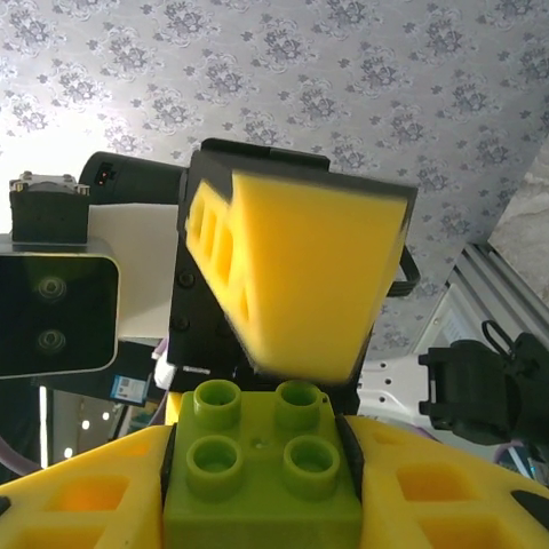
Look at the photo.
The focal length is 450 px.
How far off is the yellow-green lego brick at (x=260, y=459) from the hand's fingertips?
From the end effector fingertips to the yellow-green lego brick at (x=260, y=459) it is 16 millimeters.
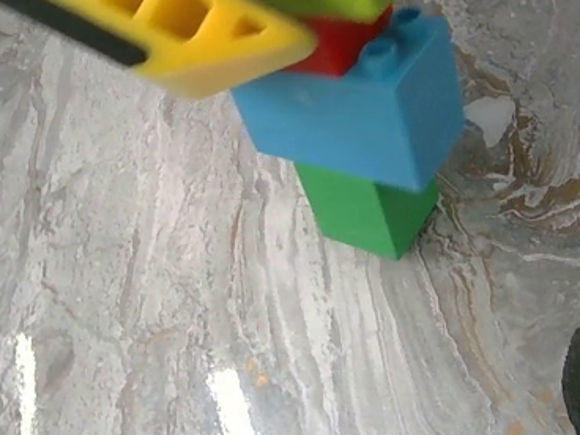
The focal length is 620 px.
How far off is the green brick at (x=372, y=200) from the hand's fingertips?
From the end effector fingertips to the green brick at (x=372, y=200) it is 100 millimeters.
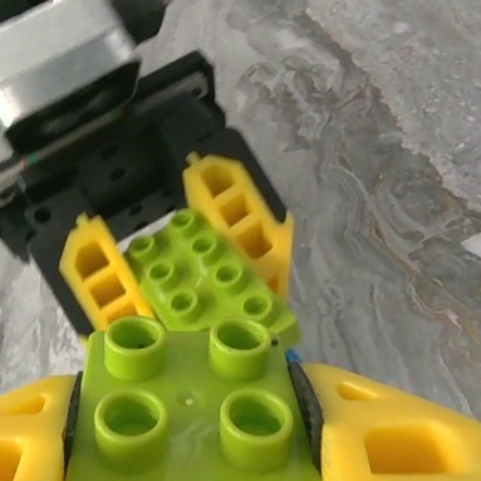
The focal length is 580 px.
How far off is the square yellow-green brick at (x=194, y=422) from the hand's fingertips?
From the end effector fingertips to the square yellow-green brick at (x=194, y=422) it is 17 millimeters.
